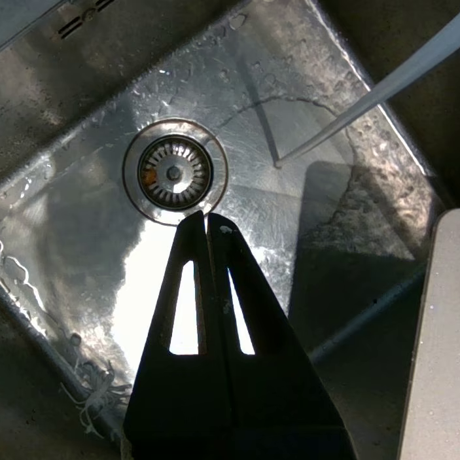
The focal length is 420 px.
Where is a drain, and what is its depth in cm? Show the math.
Pixel: (176, 162)
Opposite edges: (125, 189), (223, 151)
Apparent span = √((223 - 125)² + (189 - 151)²) = 105 px
Real span ≈ 11.4 cm
Depth = focal length · real span / apparent span = 420 · 11.4 / 105 = 45.6 cm
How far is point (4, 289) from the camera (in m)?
0.46
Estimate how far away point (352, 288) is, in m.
0.48
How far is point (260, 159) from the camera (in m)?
0.47
